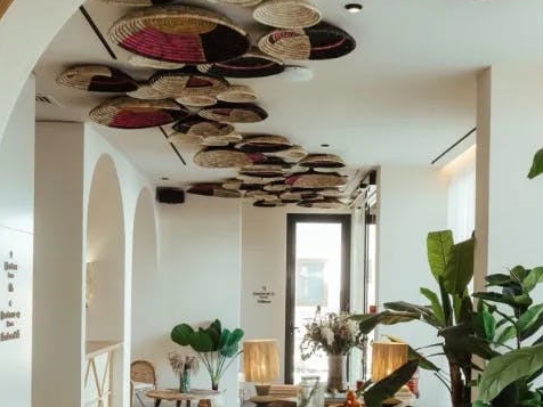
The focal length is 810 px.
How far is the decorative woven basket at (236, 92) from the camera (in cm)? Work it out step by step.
Edge pixels: (216, 94), (257, 96)
Real span ≈ 25.9 cm
Apparent span = sqrt((257 - 216)^2 + (96 - 94)^2) = 41 px
Distance = focal length * real span / apparent span = 810 * 25.9 / 41 = 511.7 cm
